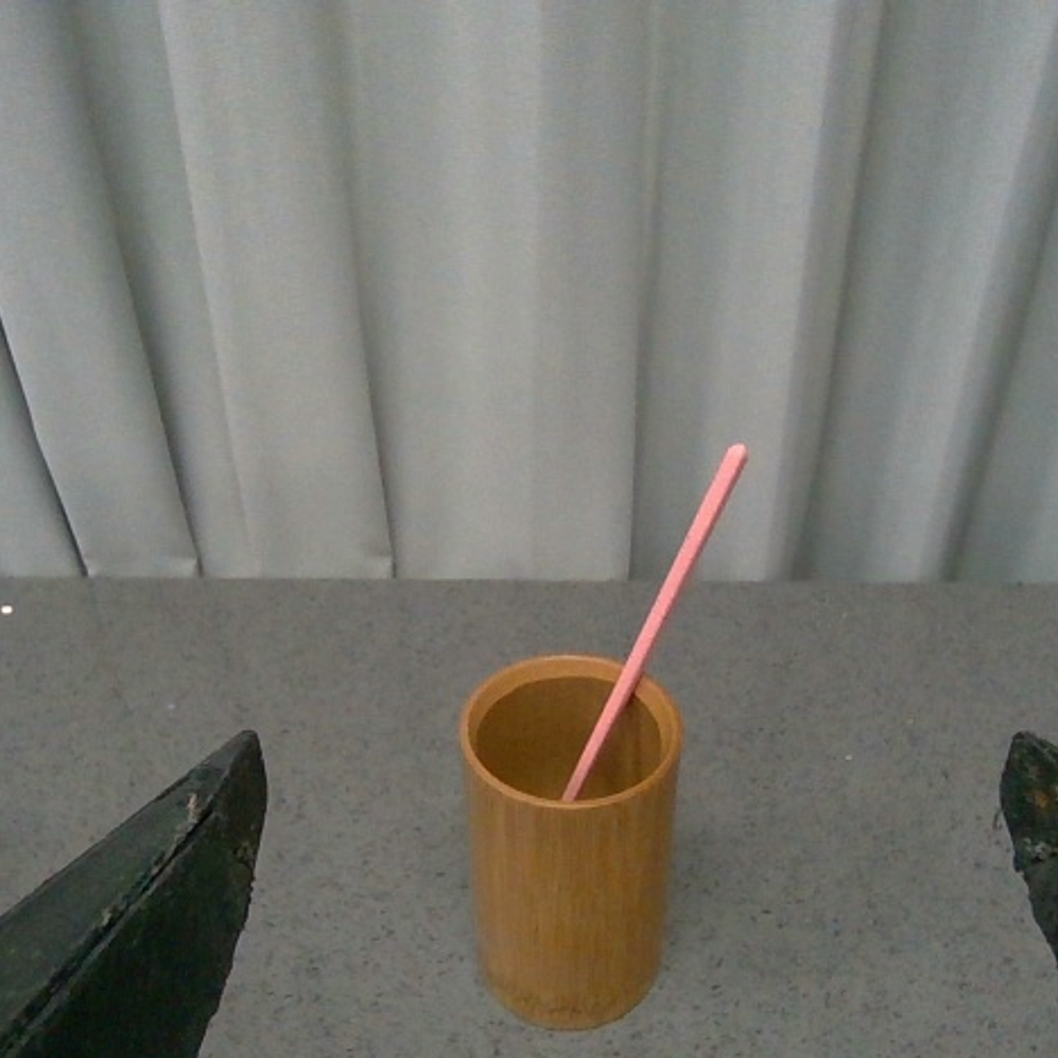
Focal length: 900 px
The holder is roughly 0.072m across.
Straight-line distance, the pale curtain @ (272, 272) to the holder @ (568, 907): 0.388m.
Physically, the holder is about 0.146m in length.
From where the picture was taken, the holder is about 0.317m away.
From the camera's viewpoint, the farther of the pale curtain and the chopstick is the pale curtain.
